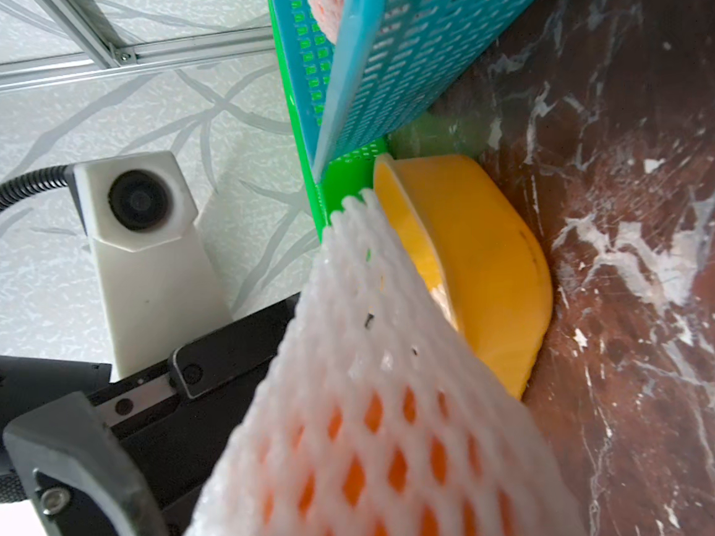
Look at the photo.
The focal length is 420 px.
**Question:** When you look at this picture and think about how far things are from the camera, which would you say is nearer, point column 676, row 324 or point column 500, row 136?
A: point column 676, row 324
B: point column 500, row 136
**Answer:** A: point column 676, row 324

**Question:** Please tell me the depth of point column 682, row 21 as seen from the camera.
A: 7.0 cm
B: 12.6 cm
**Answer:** B: 12.6 cm

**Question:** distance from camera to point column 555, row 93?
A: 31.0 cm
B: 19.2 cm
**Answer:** B: 19.2 cm

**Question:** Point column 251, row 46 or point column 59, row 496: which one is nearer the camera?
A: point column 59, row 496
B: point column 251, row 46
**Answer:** A: point column 59, row 496

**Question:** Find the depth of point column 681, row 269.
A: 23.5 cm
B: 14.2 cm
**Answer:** B: 14.2 cm

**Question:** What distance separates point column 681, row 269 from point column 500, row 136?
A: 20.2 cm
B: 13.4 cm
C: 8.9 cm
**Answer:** B: 13.4 cm

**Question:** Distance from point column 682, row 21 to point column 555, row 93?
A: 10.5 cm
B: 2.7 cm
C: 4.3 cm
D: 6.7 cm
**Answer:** D: 6.7 cm

